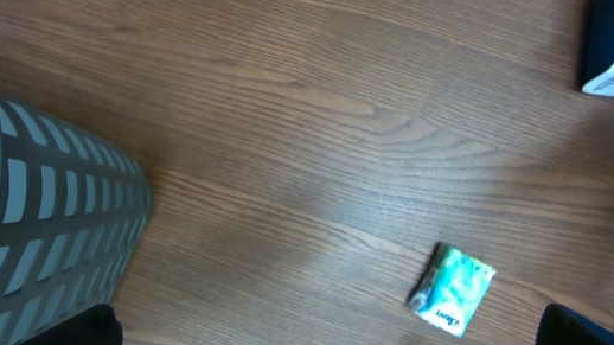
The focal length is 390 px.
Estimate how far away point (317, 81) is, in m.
0.387
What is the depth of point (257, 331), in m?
0.382
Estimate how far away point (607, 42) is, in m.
0.356
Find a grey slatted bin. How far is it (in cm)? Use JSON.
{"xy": [40, 192], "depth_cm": 17.4}
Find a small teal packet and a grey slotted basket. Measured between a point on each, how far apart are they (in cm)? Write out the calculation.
Small teal packet: at (446, 299), depth ≈ 35.5 cm
Grey slotted basket: at (72, 210), depth ≈ 20.8 cm
Offset across the image ≈ 27.1 cm
Depth offset = 35.5 - 20.8 = 14.7 cm
Total distance = sqrt(offset across the image^2 + depth offset^2) = sqrt(27.1^2 + 14.7^2) = 30.8 cm
